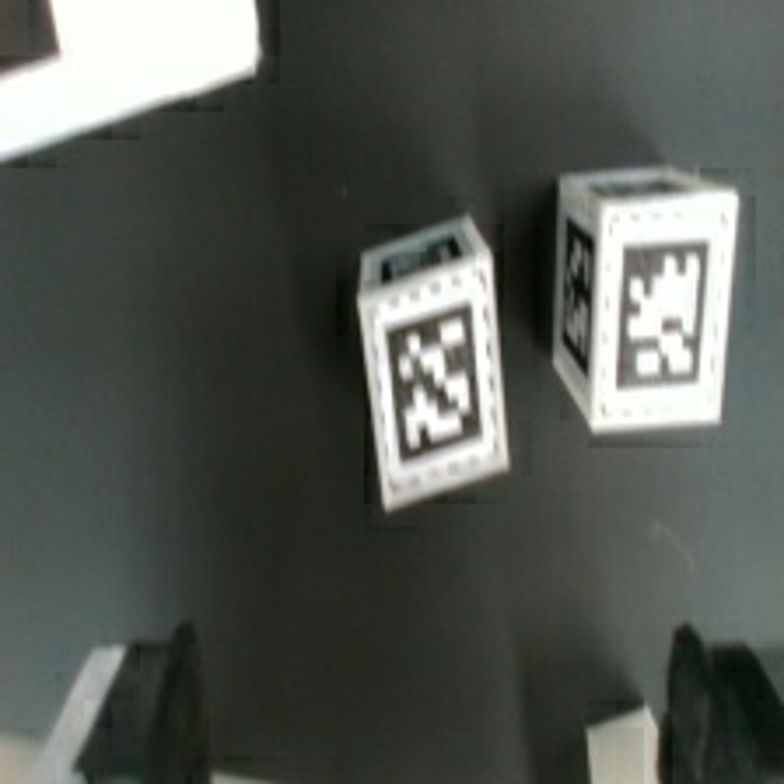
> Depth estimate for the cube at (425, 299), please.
In camera coordinates, the cube at (425, 299) has a depth of 124 millimeters.
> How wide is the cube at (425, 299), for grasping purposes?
The cube at (425, 299) is roughly 30 millimeters across.
